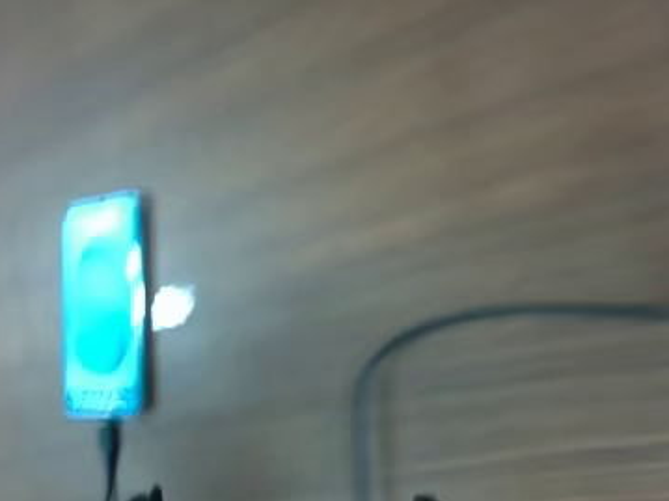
(1) Please, the length of the phone at (107, 269)? A rough figure will do.
Solution: 0.15 m.
(2) What is the depth value of the phone at (107, 269)? A rough figure will do.
Solution: 0.41 m.
